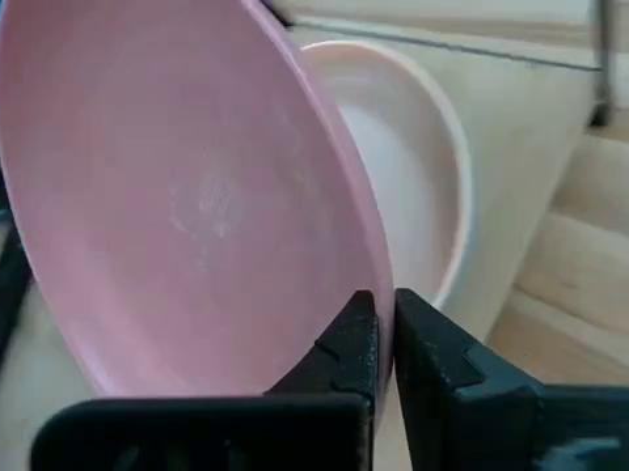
Which has the lower depth value, the cream plate seen at (408, 172) or the point at (100, 253)? Tell me briefly.
The point at (100, 253), by the look of it.
Which has the lower depth value, the point at (540, 297) or the point at (32, 424)? Tell me briefly.
The point at (540, 297), by the look of it.
Which has the lower depth value, the point at (302, 251) or the point at (227, 370)? Tell me briefly.
The point at (302, 251), by the look of it.
Which has the lower depth value, the point at (518, 104) or the point at (226, 368)? Tell me briefly.
The point at (226, 368), by the look of it.
